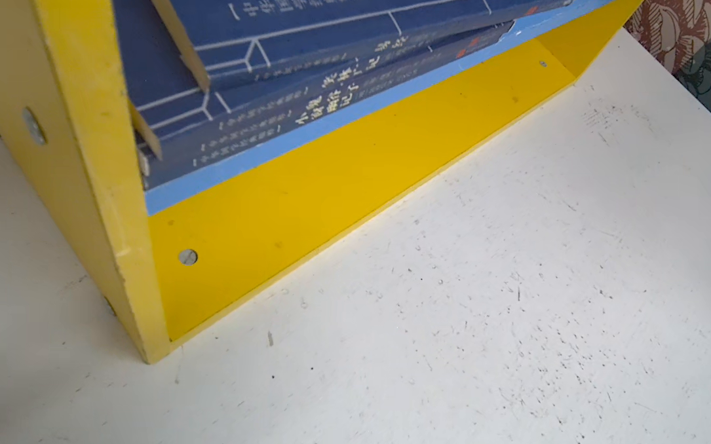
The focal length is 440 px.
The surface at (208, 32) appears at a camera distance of 120 mm.
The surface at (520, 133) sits 433 mm from the camera.
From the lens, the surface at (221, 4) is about 123 mm away.
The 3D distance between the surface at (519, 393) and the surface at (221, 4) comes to 279 mm.
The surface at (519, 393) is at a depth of 293 mm.
